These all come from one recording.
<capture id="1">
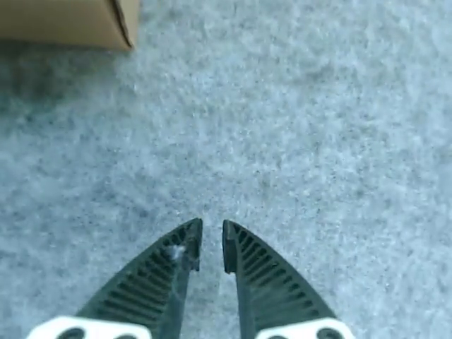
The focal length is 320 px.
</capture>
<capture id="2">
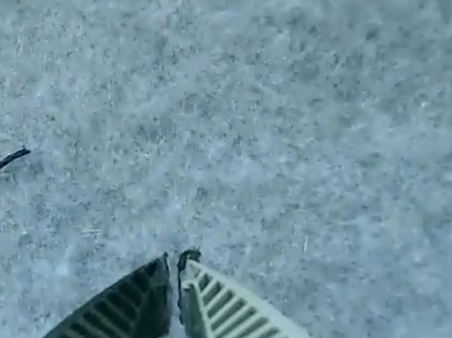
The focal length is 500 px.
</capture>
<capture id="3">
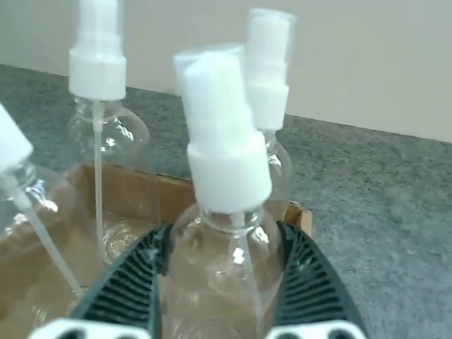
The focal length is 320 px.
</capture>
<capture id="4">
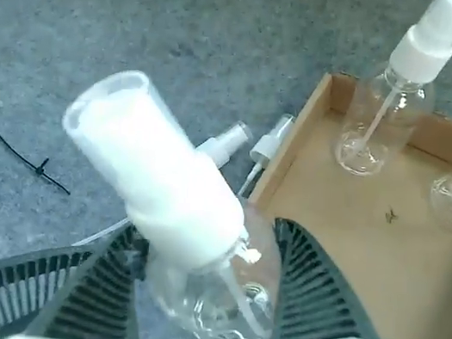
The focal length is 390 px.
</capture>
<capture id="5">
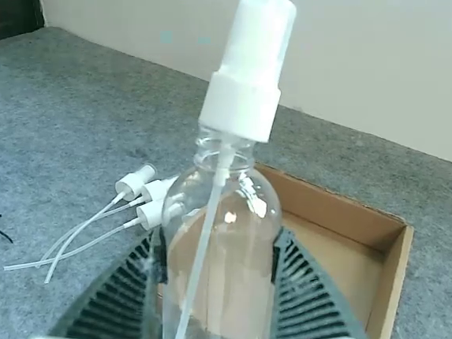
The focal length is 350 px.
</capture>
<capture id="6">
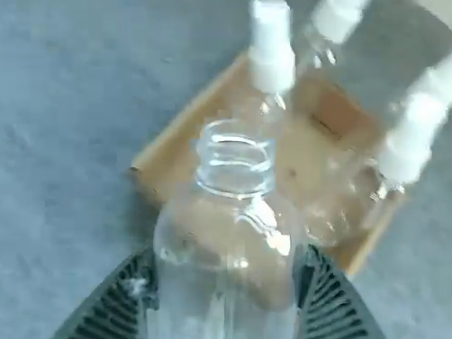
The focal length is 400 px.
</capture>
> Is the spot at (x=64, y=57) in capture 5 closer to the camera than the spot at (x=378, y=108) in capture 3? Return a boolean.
False
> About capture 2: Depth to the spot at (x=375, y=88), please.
Roughly 5.0 inches
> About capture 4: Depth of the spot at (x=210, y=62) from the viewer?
Roughly 13.0 inches
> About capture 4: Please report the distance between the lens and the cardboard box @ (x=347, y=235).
Roughly 10.4 inches
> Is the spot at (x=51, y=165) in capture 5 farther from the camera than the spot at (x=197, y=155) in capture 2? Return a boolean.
True
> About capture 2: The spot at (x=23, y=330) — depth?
Roughly 6.3 inches
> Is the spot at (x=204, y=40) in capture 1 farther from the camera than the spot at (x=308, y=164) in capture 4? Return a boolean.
False
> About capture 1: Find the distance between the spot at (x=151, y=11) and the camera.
Roughly 5.6 inches
